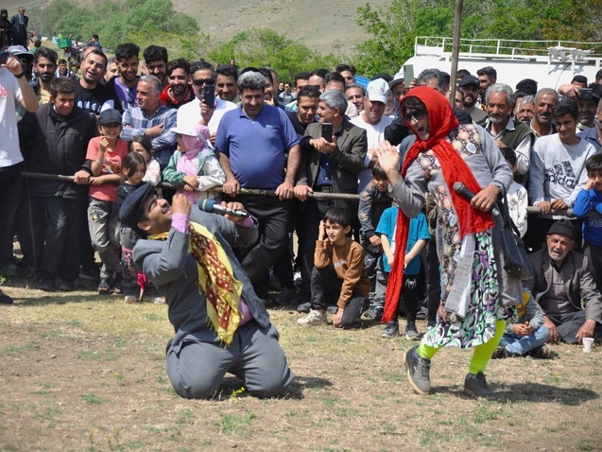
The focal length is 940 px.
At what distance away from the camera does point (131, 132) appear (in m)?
9.99

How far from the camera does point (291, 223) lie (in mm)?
9703

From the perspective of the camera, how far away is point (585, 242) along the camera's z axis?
916 centimetres

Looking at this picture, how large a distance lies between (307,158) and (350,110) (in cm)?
183

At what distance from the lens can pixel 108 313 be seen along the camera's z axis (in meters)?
9.16

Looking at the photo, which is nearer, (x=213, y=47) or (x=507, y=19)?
(x=507, y=19)

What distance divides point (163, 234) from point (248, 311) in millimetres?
803

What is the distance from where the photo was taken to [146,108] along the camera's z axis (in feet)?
33.2

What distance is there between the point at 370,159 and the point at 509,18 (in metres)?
45.6

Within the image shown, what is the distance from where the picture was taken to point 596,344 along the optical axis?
882 centimetres

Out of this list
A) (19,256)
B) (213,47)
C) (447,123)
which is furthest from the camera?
(213,47)

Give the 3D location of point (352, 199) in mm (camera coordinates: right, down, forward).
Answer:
(517, -263, 9575)

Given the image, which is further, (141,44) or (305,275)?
(141,44)

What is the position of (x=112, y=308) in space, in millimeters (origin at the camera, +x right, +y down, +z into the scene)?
(-1873, 823, 9391)

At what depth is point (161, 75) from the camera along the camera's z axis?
11.4 m

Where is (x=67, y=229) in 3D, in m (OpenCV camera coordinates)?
(-2.50, 0.04, 10.11)

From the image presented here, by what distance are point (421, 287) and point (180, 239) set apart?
3.60m

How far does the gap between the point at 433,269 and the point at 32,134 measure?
451 cm

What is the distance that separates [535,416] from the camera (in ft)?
21.0

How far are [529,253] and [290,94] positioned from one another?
37.9 feet

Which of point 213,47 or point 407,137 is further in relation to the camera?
point 213,47

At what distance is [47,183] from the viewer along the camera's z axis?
10.1 metres

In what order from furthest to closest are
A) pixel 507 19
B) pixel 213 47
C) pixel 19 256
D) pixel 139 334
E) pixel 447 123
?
pixel 213 47 > pixel 507 19 > pixel 19 256 > pixel 139 334 > pixel 447 123
